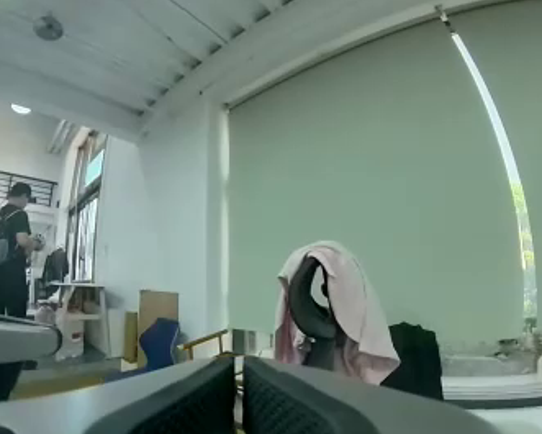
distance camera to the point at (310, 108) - 166 centimetres
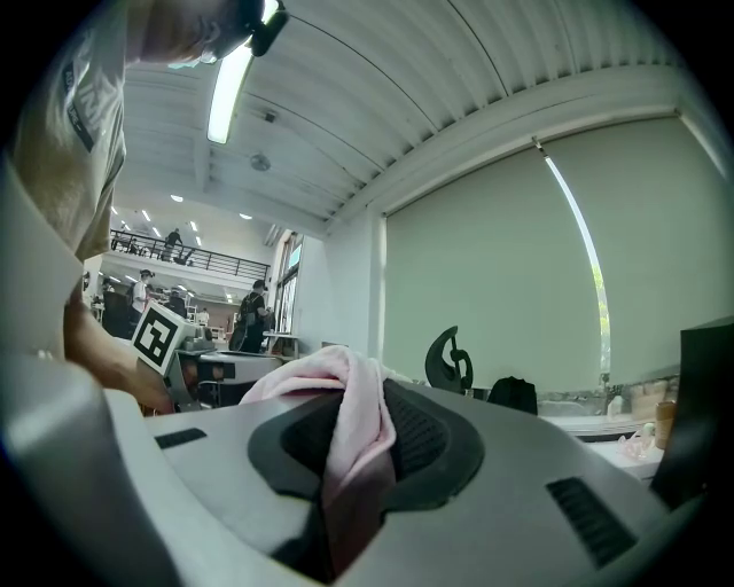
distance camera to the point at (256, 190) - 206 centimetres
